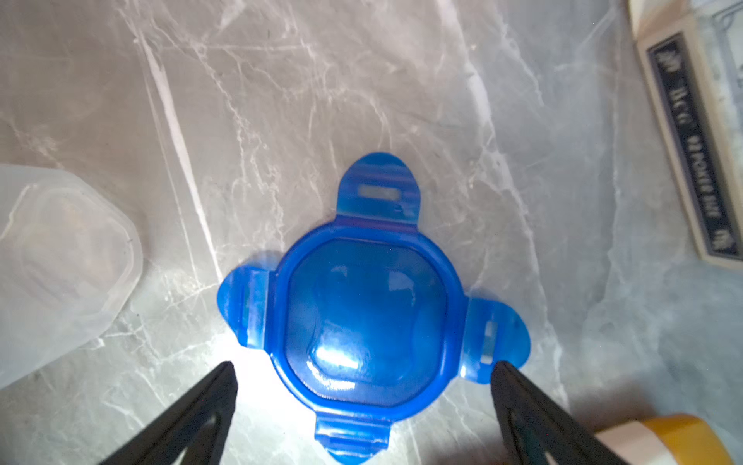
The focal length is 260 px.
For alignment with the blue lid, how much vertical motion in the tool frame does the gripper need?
Up by 0.4 cm

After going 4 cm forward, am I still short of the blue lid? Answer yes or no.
No

